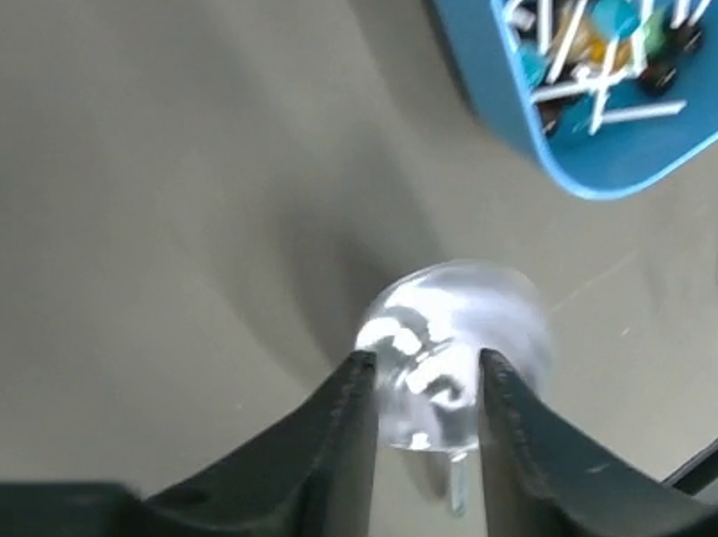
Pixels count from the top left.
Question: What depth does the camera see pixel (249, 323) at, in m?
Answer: About 0.23 m from the camera.

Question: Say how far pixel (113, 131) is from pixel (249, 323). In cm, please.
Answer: The distance is about 8 cm.

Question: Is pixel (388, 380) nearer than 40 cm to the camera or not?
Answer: Yes.

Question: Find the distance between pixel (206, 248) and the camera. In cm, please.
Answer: Maybe 22 cm.

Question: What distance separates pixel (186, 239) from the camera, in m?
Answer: Looks like 0.21 m.

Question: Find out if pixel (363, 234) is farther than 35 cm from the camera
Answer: No.

